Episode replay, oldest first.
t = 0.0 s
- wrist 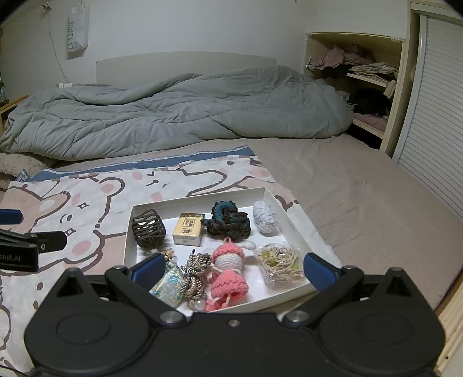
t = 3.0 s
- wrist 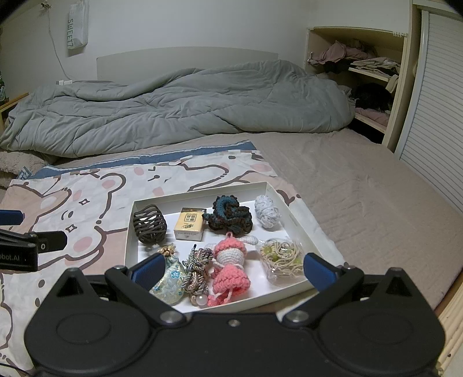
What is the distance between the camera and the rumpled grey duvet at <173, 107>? 82.7cm.
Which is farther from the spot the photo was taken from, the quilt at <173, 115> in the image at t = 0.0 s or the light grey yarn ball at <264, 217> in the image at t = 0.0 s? The quilt.
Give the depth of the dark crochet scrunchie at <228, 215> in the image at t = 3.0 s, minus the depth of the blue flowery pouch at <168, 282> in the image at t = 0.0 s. 9.4cm.
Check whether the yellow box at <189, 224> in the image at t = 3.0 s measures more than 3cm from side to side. Yep.
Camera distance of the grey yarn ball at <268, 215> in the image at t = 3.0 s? 42.6cm.
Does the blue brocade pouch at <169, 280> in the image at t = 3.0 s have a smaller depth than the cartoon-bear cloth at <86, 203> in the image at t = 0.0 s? Yep.
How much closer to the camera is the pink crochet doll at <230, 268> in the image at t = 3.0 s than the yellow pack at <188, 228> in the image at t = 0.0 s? 10.2cm.
